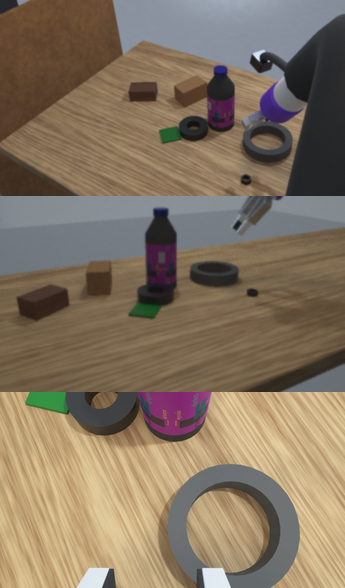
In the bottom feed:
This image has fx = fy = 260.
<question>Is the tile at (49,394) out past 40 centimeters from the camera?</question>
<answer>no</answer>
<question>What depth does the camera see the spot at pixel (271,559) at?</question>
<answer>20.3 centimeters</answer>
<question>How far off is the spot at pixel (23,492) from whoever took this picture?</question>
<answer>24.2 centimeters</answer>
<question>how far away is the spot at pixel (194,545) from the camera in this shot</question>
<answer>22.9 centimeters</answer>
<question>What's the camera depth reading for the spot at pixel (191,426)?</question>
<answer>22.8 centimeters</answer>
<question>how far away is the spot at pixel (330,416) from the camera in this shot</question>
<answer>25.6 centimeters</answer>
